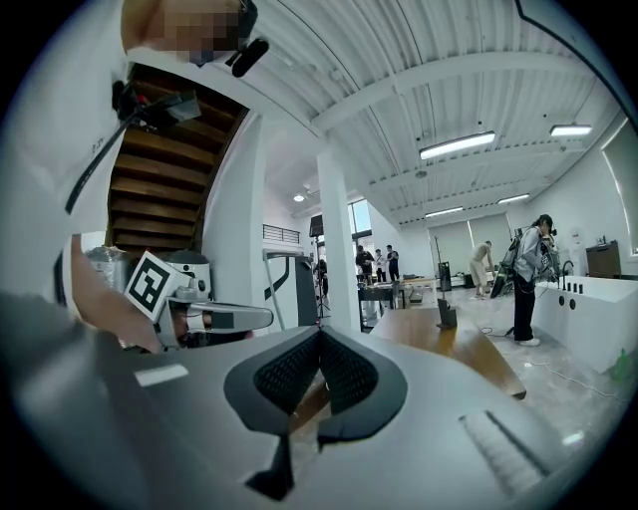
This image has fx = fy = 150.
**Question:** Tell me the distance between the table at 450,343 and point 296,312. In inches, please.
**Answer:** 49.6 in.

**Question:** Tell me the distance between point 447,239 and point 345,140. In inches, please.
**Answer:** 189.2 in.

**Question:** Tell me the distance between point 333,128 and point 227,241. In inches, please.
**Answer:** 74.5 in.

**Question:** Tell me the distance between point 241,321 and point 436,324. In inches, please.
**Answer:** 39.6 in.

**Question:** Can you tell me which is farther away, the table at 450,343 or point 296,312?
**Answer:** Point 296,312.

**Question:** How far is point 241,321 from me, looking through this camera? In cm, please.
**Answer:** 15.3 cm.

